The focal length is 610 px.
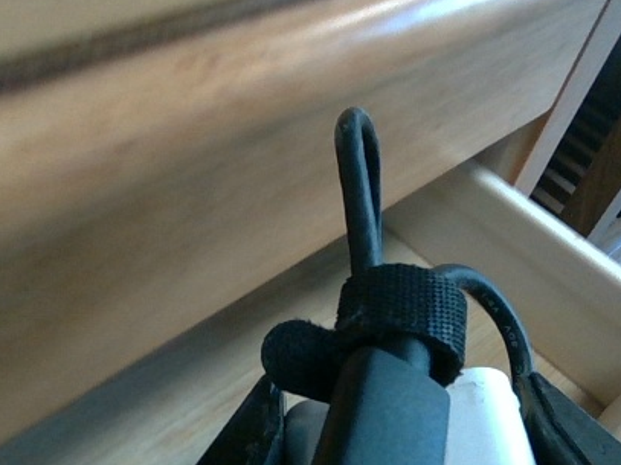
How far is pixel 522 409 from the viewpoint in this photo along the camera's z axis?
88 millimetres

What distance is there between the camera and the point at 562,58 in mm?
228

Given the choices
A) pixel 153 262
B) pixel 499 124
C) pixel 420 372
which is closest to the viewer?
pixel 420 372

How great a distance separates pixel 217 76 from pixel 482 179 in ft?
0.675

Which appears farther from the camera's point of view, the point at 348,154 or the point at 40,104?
the point at 348,154

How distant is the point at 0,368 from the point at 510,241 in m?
0.225

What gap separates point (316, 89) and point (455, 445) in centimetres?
6.7

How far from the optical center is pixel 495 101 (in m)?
0.209

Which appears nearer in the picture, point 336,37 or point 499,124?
point 336,37

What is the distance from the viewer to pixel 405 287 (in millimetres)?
83

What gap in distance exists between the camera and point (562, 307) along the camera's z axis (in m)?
0.275

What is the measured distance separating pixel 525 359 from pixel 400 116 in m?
0.081

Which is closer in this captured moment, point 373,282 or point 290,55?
point 373,282

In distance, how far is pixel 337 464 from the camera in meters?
0.059

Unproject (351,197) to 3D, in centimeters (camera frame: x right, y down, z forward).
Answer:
(0.7, -0.6, 10.4)

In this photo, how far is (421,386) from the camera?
71 mm

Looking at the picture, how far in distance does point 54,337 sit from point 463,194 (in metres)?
0.211

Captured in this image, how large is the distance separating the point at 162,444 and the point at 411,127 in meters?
0.166

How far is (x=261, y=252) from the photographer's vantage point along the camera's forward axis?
0.163m

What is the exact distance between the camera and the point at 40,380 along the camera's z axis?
13.1 cm

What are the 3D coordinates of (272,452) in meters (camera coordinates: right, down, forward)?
(-0.005, 0.028, 0.077)

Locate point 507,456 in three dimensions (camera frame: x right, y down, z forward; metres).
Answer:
(0.026, 0.029, 0.076)

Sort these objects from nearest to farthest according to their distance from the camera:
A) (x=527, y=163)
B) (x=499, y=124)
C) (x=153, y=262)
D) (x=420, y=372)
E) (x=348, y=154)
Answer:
1. (x=420, y=372)
2. (x=348, y=154)
3. (x=153, y=262)
4. (x=499, y=124)
5. (x=527, y=163)
